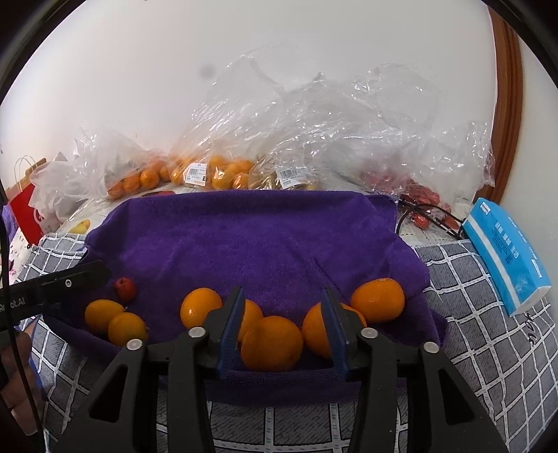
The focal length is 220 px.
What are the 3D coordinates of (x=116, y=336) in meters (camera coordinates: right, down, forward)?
(-0.119, 0.071, 0.106)

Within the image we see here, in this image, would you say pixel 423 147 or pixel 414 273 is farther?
pixel 423 147

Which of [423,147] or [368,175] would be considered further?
[423,147]

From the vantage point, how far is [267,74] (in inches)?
11.88

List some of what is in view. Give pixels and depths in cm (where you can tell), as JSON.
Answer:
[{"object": "round orange", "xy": [272, 343], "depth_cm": 11.1}, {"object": "purple towel", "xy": [265, 237], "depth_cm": 23.5}, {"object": "grey checked cloth", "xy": [488, 331]}, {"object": "blue tissue pack", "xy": [506, 254]}]

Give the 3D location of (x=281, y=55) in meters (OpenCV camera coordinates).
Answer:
(-0.003, -0.322, 0.278)

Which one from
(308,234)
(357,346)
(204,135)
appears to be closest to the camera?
(357,346)

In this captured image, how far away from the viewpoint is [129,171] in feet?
0.97

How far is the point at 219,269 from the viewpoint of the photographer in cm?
19.7

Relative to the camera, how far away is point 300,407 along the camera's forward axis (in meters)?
0.11

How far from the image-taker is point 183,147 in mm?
339

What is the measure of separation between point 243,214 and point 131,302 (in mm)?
164

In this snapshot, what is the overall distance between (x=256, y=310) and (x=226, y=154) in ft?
0.90

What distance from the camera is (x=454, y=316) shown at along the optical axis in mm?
146

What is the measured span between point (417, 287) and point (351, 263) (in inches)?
2.93

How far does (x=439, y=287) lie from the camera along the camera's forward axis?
0.18 m

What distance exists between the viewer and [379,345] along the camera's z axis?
6.8 centimetres

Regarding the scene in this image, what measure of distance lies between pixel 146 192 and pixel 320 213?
31.4 cm
